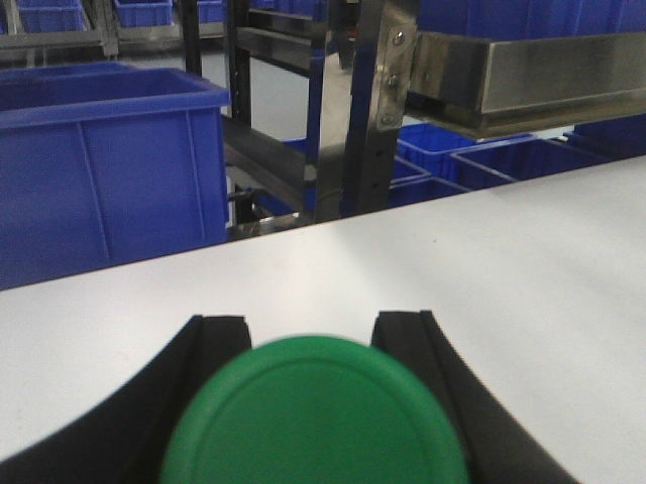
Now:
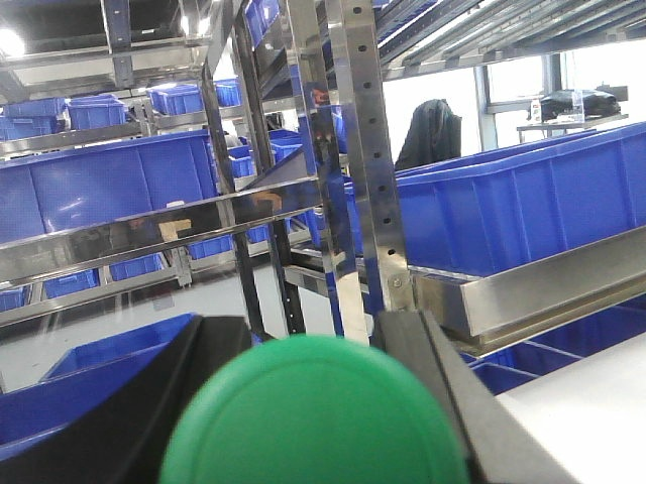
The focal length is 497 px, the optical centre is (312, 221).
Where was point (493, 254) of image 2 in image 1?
[532, 17]
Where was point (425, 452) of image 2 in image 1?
on the gripper
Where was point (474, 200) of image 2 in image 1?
out of view
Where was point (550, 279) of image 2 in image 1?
[585, 65]
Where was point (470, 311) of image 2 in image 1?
[490, 80]
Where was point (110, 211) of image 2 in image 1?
out of view
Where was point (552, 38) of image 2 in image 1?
out of view
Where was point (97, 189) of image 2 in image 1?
out of view
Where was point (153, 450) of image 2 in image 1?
on the gripper
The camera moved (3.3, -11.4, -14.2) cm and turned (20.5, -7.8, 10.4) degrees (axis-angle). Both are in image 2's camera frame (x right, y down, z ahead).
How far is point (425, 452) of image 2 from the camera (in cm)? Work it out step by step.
Match in image 1: it moves with the camera, so can't triangulate
Depth by eye: about 7.1 cm
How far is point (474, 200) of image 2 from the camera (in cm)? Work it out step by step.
Match in image 1: out of view, so can't triangulate
Depth by eye: about 69.9 cm
